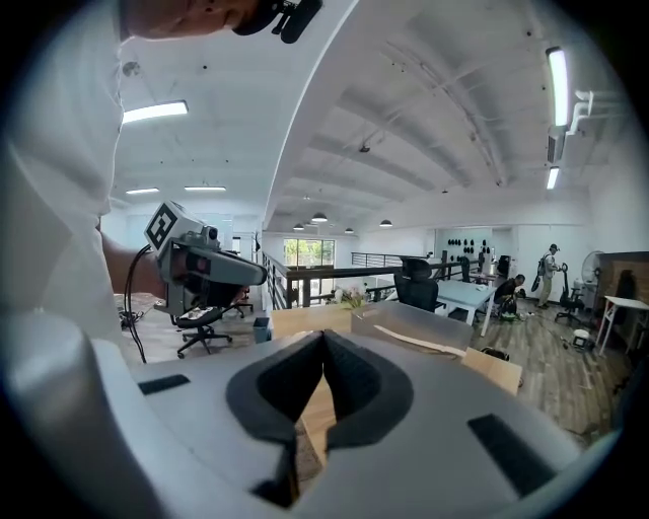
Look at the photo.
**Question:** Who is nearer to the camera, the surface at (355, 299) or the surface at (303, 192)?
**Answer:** The surface at (355, 299).

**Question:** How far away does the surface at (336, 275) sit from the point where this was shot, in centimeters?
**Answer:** That's 139 cm.

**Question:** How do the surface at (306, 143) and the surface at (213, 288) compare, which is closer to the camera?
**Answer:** Pretty sure it's the surface at (213, 288).

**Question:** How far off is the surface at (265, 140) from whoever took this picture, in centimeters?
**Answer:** Maybe 262 cm.

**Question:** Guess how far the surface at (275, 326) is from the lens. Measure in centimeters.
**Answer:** The camera is 82 cm from the surface at (275, 326).

